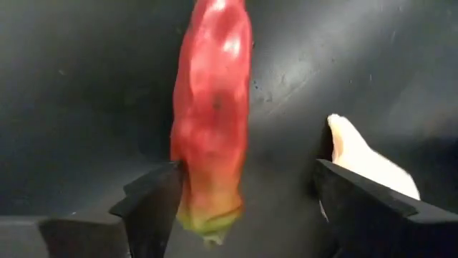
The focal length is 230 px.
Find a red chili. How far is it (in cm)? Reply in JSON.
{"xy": [212, 84], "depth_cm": 9.1}
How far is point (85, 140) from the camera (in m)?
0.124
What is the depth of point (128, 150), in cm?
12.7
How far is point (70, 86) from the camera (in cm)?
12.0
